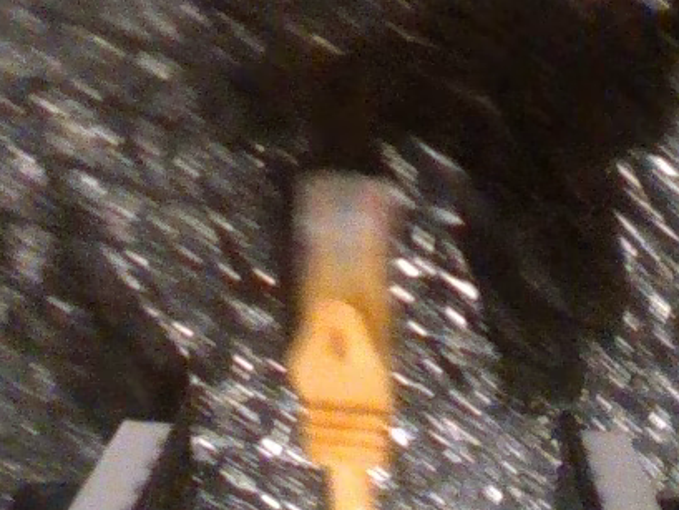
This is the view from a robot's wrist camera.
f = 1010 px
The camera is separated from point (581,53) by 12.5 centimeters.
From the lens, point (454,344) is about 14.5 centimeters away.
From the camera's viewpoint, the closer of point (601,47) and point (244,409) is point (601,47).
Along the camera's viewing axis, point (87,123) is 12.6 centimeters out.
